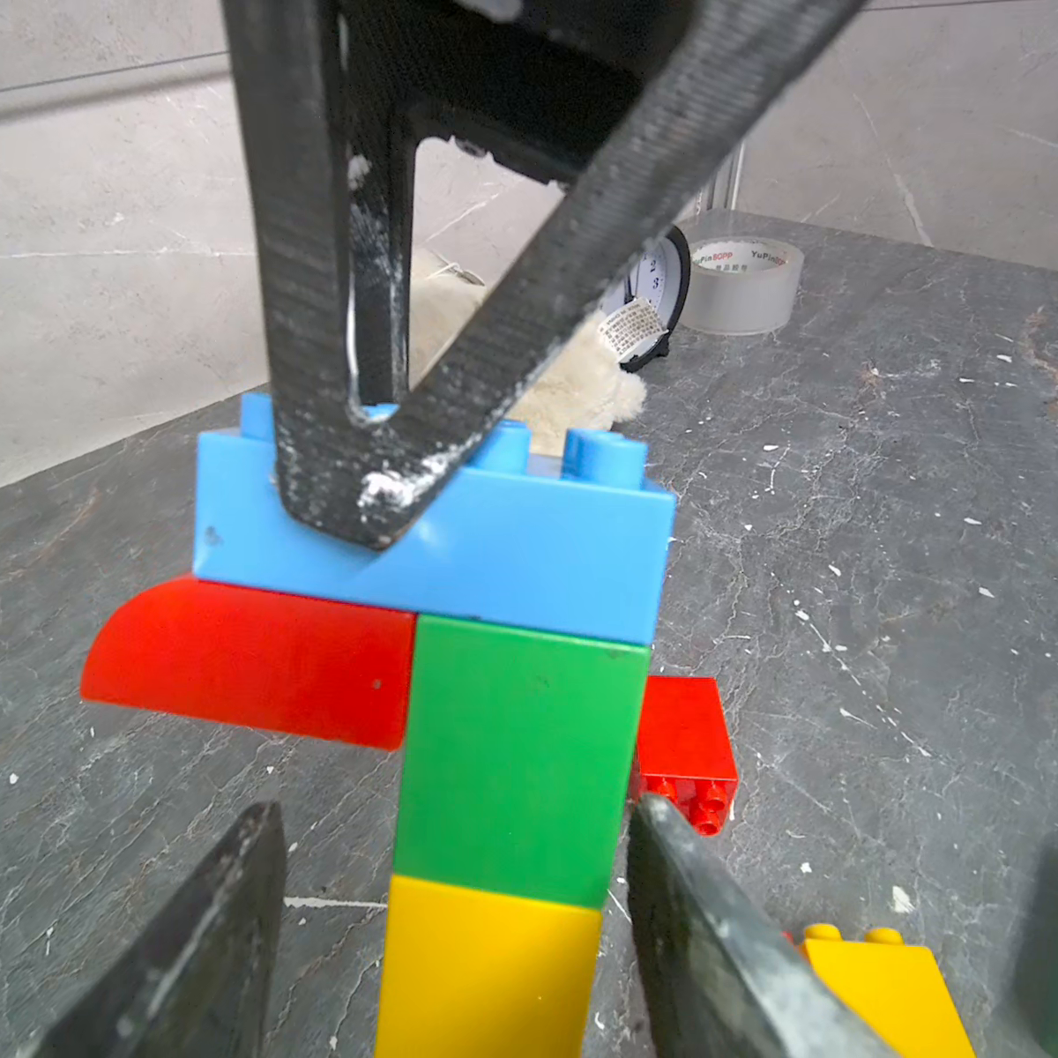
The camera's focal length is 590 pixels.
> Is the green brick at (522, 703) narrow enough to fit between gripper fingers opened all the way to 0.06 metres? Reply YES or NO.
YES
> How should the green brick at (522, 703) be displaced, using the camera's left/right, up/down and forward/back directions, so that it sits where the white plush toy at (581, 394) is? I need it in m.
0.061 metres right / 0.083 metres up / 0.247 metres forward
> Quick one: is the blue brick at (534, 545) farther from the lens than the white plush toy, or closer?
closer
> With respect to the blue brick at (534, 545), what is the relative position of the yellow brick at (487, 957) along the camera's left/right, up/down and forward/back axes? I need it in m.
0.006 metres left / 0.057 metres down / 0.008 metres forward
